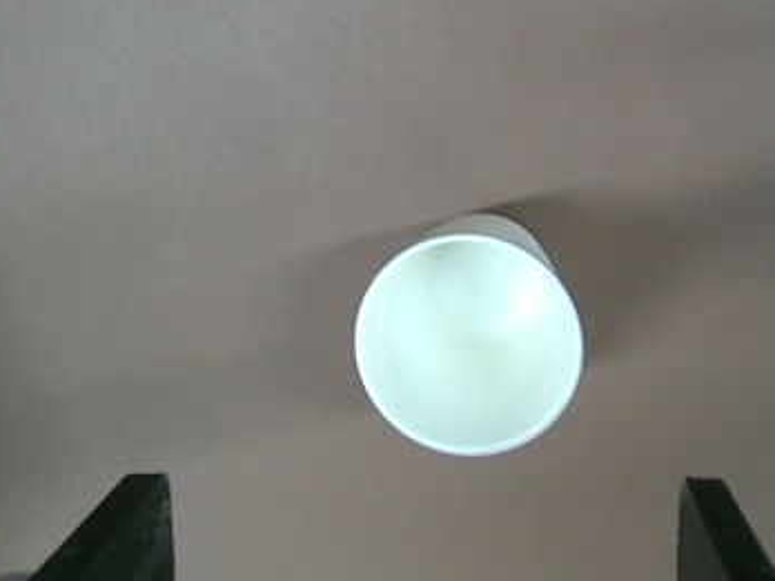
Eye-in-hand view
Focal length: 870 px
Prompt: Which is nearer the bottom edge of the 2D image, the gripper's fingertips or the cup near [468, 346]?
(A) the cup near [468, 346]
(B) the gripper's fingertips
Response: B

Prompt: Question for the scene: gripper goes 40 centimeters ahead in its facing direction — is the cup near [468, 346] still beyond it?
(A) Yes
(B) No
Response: B

